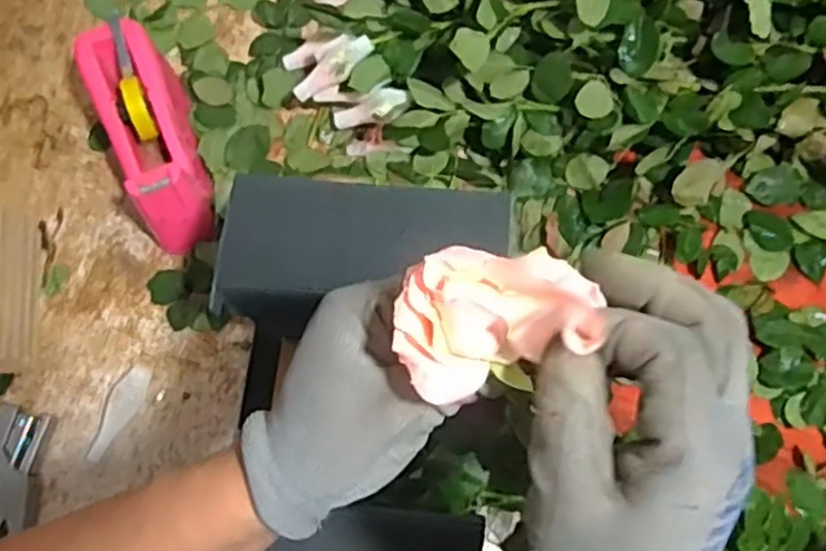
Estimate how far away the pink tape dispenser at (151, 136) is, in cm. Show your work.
Endpoints: (103, 22), (194, 249)
Real size ≈ 22.6 cm
Apparent size = √((194 - 103)² + (249 - 22)²) = 245 px
Focal length ≈ 750 px
Distance = focal length × real size / apparent size = 750 × 22.6 / 245 = 69.2 cm
